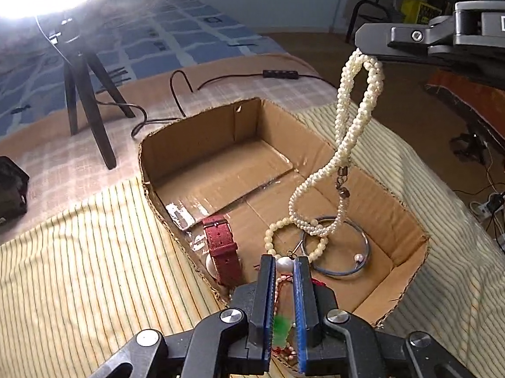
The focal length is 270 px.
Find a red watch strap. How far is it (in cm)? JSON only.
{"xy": [217, 229], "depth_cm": 19.8}
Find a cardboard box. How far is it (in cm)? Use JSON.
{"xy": [236, 161], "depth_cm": 32.0}
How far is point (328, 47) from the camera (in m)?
1.60
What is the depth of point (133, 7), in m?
0.71
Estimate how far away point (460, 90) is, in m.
1.23
